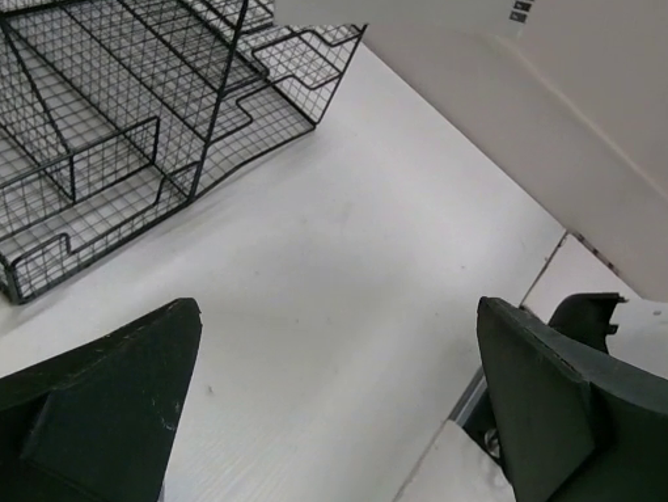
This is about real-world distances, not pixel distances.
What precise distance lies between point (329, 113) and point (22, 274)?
41.7 centimetres

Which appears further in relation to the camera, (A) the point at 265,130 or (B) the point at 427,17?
(A) the point at 265,130

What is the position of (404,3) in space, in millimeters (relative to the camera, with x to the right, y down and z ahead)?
(47, -165, 339)

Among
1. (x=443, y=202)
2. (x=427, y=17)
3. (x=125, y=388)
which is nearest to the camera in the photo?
(x=125, y=388)

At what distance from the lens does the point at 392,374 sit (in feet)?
1.687

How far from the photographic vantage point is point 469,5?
34.0 centimetres

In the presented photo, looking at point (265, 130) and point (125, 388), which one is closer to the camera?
point (125, 388)

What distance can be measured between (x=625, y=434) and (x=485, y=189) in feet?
2.313

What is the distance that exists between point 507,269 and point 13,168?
0.563 m

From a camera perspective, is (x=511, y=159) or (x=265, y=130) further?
(x=511, y=159)

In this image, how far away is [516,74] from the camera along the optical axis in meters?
0.700

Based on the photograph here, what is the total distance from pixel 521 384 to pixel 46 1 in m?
0.688

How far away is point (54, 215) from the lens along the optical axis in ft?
1.529

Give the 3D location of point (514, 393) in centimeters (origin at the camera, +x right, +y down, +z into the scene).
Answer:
(4.1, 3.2, 11.4)

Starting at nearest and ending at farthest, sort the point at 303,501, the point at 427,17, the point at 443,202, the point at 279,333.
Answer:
the point at 427,17 → the point at 303,501 → the point at 279,333 → the point at 443,202

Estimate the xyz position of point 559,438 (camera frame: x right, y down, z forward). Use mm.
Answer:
(40, 33, 88)

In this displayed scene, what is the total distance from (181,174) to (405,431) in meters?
0.342

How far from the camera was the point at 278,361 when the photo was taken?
0.475 meters

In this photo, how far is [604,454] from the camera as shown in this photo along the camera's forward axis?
0.072m

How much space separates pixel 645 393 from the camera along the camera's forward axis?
7.4 cm

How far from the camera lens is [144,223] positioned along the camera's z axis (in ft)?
1.637

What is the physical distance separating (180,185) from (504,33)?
1.129ft

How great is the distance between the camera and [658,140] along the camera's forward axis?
2.091 ft
